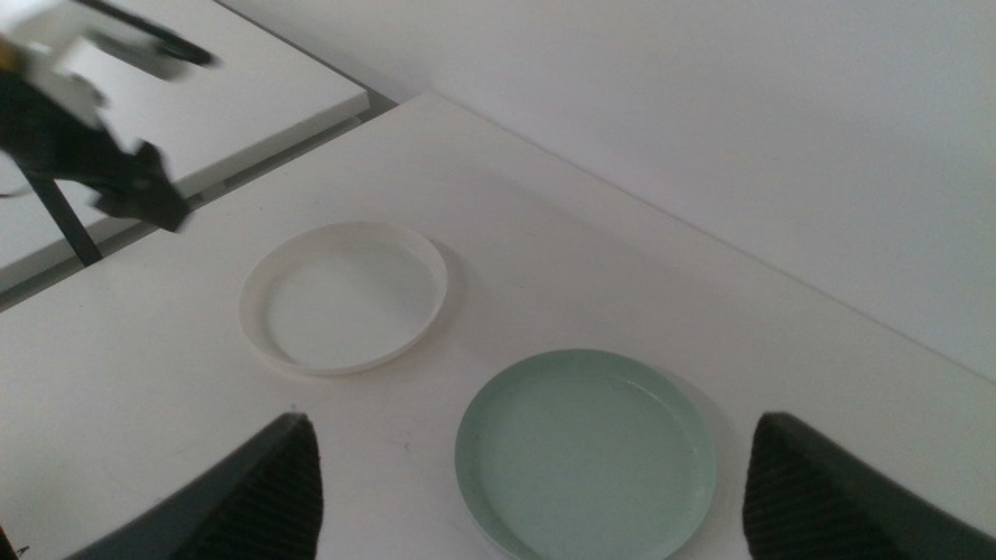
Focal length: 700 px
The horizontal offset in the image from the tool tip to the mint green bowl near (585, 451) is 6.1 cm right.
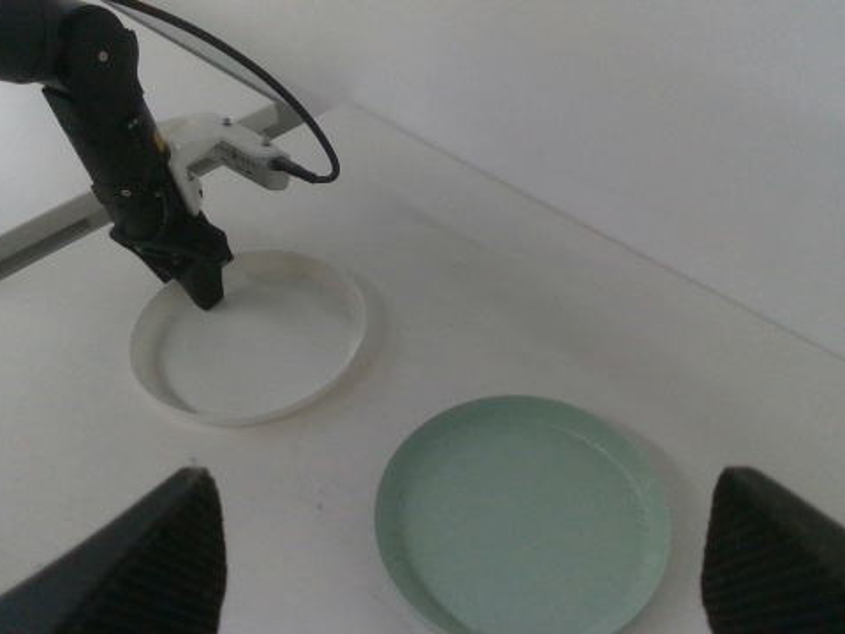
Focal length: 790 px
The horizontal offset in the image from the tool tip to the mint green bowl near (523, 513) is 6.0 cm right.
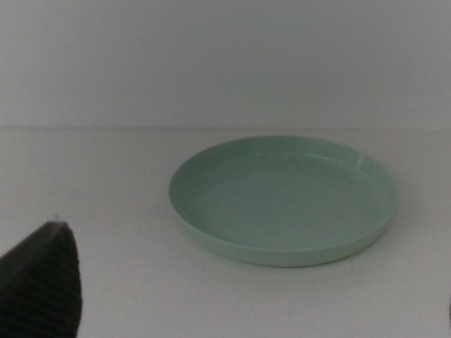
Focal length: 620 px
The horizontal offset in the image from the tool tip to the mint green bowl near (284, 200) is 3.6 cm right.
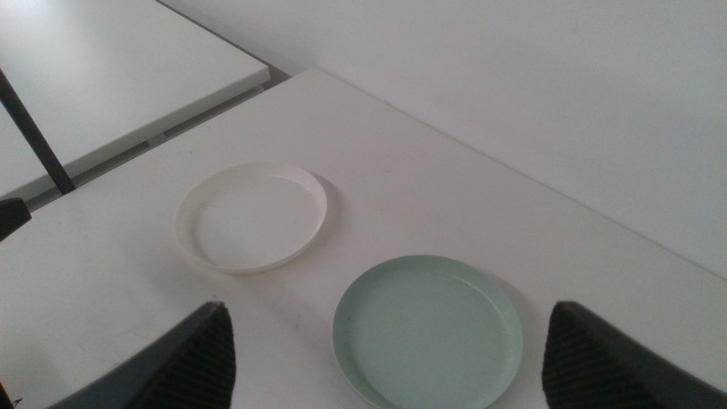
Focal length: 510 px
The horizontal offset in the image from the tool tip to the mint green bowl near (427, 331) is 6.0 cm right.
